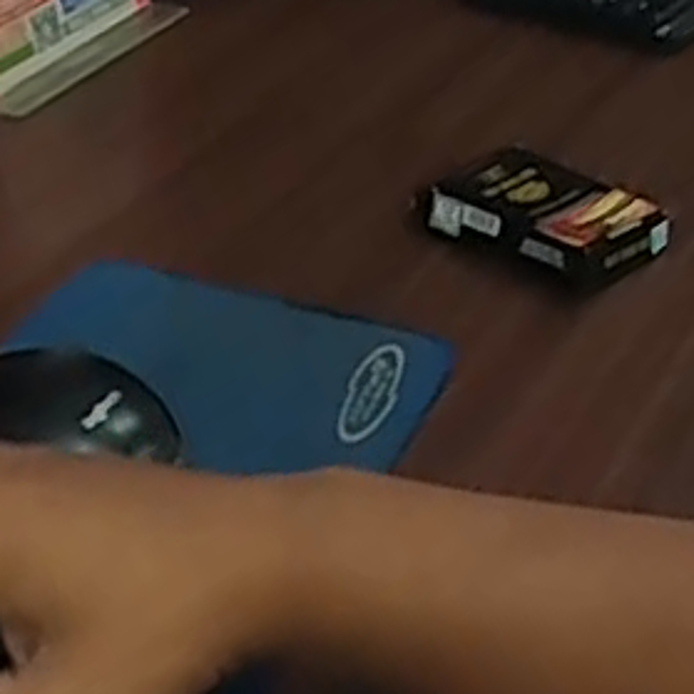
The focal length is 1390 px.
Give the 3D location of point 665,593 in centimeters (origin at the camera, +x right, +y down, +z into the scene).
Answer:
(8.1, 6.3, 35.2)

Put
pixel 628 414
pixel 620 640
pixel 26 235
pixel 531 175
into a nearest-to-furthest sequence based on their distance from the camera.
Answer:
pixel 620 640
pixel 628 414
pixel 531 175
pixel 26 235

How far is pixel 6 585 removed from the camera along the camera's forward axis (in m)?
0.362

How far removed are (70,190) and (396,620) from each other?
16.95 inches

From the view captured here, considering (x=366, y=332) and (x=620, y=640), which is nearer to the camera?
(x=620, y=640)

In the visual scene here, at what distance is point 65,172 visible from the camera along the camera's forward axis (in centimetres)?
75.6

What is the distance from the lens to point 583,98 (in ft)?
2.428

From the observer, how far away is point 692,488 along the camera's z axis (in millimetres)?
538

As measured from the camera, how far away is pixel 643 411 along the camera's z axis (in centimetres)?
56.3

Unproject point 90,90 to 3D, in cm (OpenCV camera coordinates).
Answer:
(-14.8, -14.8, 80.7)

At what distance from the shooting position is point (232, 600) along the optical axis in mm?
371

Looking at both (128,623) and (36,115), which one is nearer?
(128,623)

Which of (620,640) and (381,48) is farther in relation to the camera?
(381,48)

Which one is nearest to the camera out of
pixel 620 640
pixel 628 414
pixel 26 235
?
pixel 620 640

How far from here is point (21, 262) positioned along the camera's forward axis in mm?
689

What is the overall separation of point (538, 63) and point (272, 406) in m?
0.312

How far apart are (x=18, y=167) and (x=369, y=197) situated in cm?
20.1

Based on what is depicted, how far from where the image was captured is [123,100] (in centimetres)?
79.9

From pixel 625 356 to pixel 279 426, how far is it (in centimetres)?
15.0

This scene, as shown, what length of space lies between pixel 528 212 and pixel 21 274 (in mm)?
248

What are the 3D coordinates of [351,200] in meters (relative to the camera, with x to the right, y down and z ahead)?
(0.003, -0.074, 0.692)

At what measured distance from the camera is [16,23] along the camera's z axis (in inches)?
29.97

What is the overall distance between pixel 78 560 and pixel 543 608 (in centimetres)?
12.1
